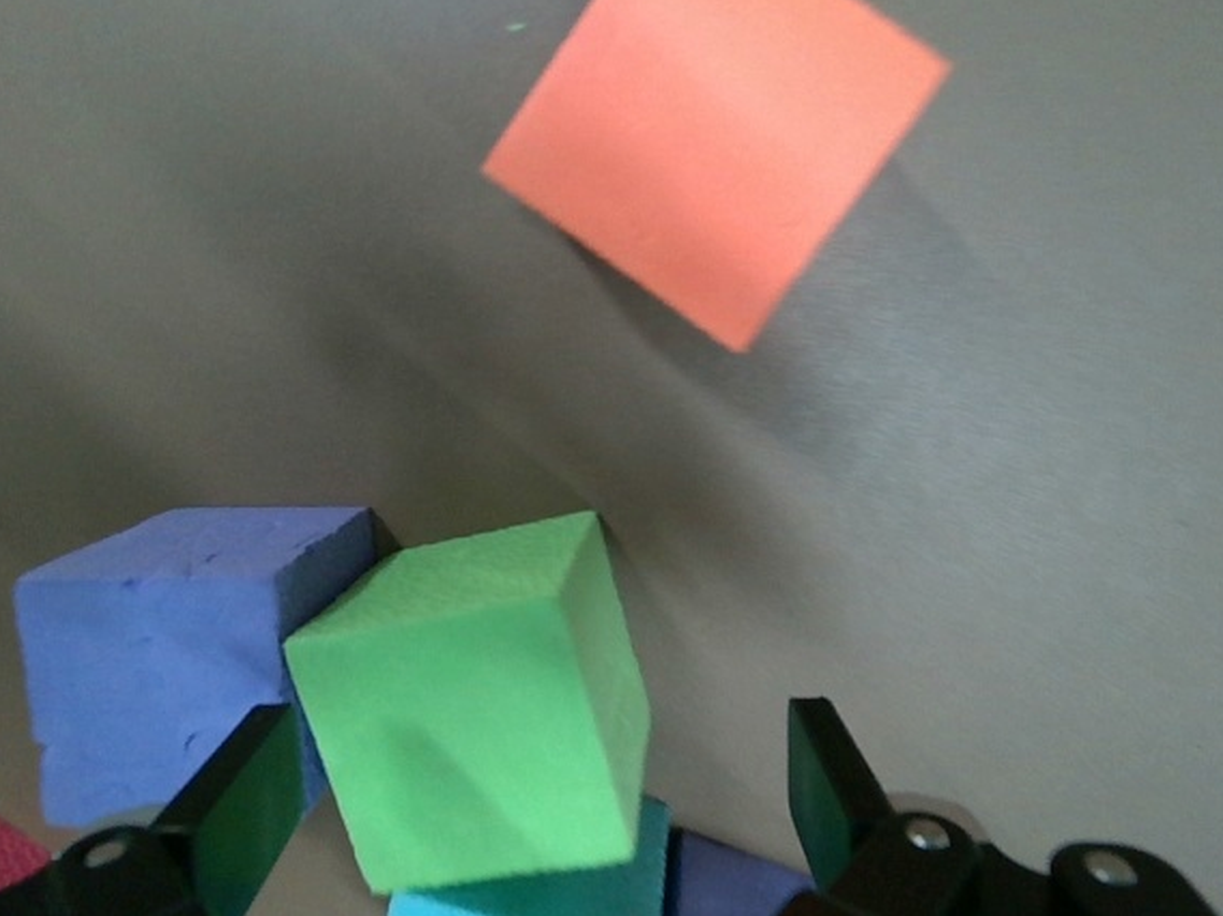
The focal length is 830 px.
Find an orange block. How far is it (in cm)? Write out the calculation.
Position in the image: (727, 97)
Endpoints: (581, 21), (846, 209)
Size in the image = √((846 − 581)² + (209 − 21)²) = 325 px
True size ≈ 5.7 cm
Depth = focal length × true size / size in the image = 830 × 5.7 / 325 = 14.6 cm
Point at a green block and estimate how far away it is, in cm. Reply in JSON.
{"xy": [469, 684], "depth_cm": 16.5}
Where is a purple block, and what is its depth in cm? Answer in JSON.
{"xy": [153, 631], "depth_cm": 17.7}
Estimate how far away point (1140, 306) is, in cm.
19.5
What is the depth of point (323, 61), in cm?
21.1
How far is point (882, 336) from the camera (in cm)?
20.3
